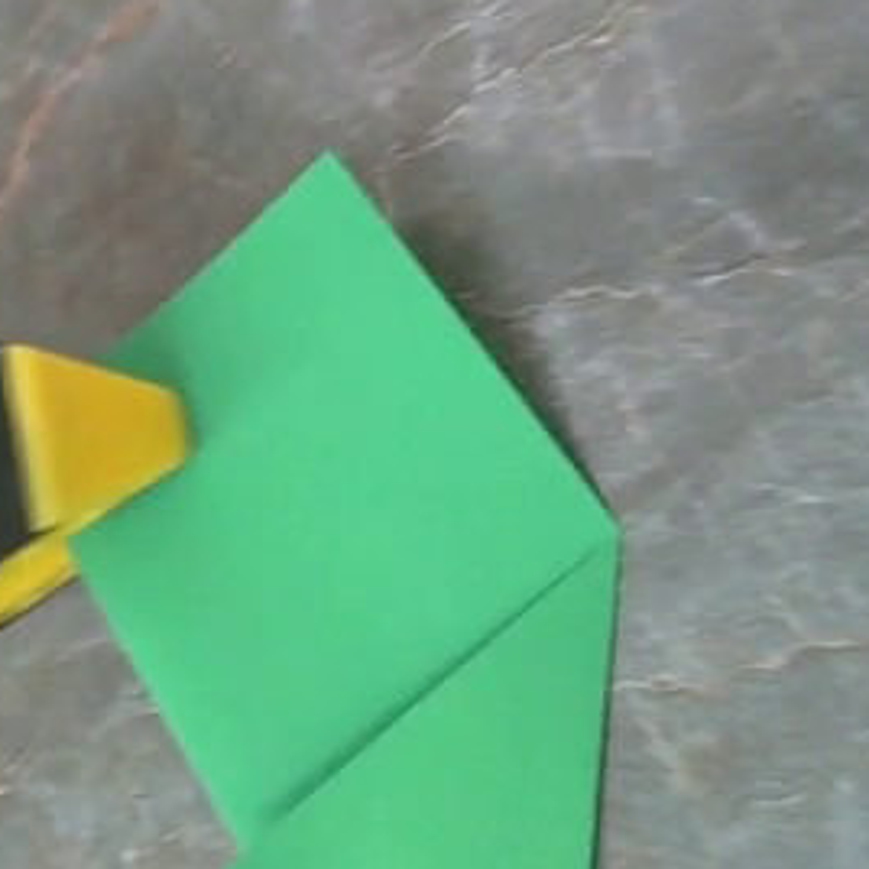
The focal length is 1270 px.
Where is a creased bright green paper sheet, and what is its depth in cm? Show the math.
Position in the image: (361, 601)
Opposite edges: (169, 723), (613, 533)
Apparent span = sqrt((613 - 169)**2 + (723 - 533)**2) = 483 px
Physical span ~ 9.4 cm
Depth = focal length * physical span / apparent span = 1270 * 9.4 / 483 = 24.7 cm
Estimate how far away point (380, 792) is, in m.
0.225
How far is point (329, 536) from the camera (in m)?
0.241
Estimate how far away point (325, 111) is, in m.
0.296
